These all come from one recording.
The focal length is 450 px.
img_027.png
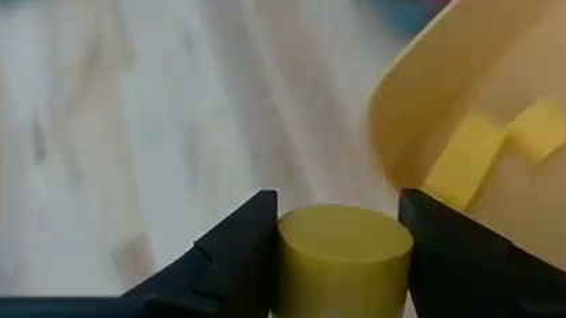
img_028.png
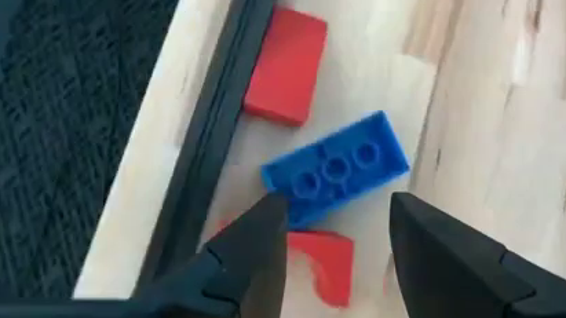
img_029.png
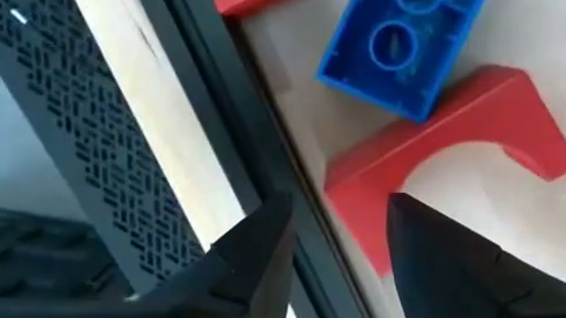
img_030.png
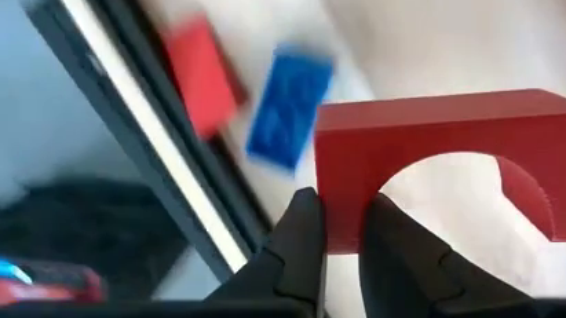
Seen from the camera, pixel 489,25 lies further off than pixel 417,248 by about 146 mm.
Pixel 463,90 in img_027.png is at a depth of 306 mm.
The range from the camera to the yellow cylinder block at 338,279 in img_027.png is 80 mm.
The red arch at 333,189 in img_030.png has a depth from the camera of 95 mm.
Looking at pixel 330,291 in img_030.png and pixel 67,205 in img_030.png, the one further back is pixel 67,205 in img_030.png.
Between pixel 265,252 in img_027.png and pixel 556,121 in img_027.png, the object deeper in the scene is pixel 556,121 in img_027.png.
